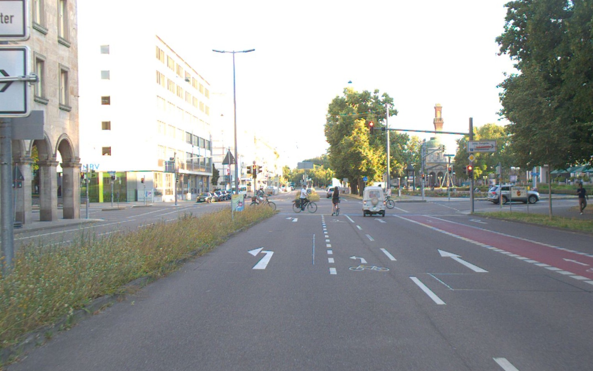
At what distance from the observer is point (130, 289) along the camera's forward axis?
9560 mm

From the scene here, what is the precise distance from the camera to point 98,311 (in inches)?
334

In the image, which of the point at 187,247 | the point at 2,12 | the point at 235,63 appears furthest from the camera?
the point at 235,63

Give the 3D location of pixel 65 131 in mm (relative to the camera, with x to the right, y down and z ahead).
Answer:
(-14272, -3189, 41824)

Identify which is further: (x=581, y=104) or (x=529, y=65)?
(x=529, y=65)

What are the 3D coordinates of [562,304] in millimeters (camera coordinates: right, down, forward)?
(3683, 1571, 9222)

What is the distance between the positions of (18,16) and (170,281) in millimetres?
5010

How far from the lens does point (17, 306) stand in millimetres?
6488

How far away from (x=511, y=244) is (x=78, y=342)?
15.1 m

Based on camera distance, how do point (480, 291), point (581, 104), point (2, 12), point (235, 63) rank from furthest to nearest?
1. point (235, 63)
2. point (581, 104)
3. point (480, 291)
4. point (2, 12)

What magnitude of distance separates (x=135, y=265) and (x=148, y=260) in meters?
1.80

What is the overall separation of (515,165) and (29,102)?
28871mm

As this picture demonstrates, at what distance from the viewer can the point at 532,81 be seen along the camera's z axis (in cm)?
3282

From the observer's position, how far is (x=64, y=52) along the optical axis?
42.0 metres

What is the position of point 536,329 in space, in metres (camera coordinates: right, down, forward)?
(2.74, 1.57, 7.63)

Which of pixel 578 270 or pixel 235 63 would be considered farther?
pixel 235 63

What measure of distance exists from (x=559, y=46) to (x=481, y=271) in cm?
2413

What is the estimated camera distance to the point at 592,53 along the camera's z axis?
95.6 ft

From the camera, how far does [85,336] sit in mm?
7183

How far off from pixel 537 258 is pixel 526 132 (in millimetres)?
19404

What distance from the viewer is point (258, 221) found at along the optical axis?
3064cm

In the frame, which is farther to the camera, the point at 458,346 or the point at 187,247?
the point at 187,247

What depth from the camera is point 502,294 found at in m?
10.0
